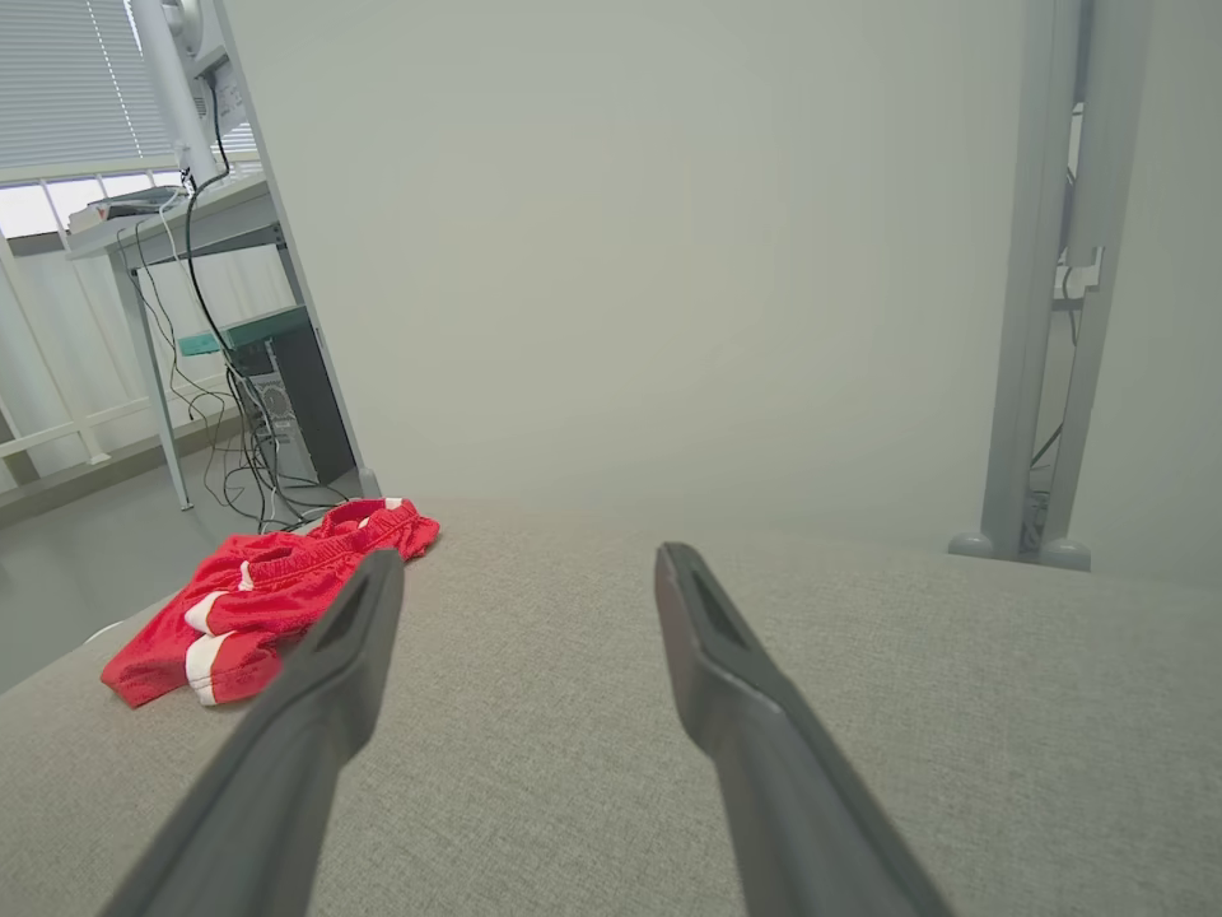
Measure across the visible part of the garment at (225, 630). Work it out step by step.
Real size: about 24.1 cm
Edge pixels: (137, 706), (379, 499)
Size in pixels = sqrt((379 - 137)^2 + (706 - 499)^2) = 318 px
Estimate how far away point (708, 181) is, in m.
0.614
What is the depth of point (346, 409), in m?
1.142
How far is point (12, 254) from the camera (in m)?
1.980
